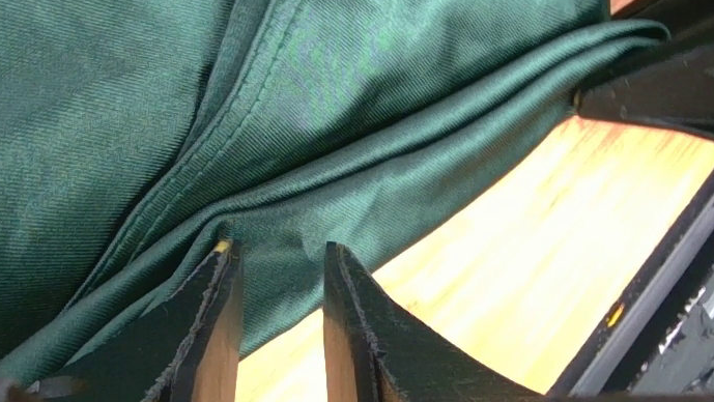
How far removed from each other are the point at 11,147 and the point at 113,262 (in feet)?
0.103

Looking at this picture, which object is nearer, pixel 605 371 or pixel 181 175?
pixel 181 175

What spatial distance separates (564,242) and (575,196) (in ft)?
0.055

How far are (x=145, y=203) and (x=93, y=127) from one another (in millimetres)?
19

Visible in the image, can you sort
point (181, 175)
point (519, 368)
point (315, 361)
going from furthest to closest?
point (519, 368) > point (315, 361) > point (181, 175)

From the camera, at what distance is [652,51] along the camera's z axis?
0.198 meters

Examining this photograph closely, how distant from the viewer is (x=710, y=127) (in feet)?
0.683

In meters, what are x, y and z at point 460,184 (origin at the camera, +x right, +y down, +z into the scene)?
(0.028, -0.005, 0.192)

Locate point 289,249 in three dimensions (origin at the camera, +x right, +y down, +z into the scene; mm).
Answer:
(-16, 11, 160)

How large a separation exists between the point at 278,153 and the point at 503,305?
10.6 cm

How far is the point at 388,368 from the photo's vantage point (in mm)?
81

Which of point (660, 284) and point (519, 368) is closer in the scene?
point (519, 368)

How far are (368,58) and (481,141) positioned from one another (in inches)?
1.67

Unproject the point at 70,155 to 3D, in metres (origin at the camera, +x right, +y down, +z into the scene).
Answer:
(-0.056, -0.009, 0.125)

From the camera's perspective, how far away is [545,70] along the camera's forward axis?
0.660 feet

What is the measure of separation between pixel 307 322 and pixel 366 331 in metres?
0.082

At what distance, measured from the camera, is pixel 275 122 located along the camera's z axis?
152mm

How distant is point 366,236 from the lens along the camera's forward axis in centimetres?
17.4

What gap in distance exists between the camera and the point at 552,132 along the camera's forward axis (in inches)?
9.06

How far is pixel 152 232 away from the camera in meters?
0.140

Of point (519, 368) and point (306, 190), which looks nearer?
point (306, 190)

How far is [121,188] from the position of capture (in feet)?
0.441

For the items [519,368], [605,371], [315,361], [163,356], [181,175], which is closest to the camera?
[163,356]
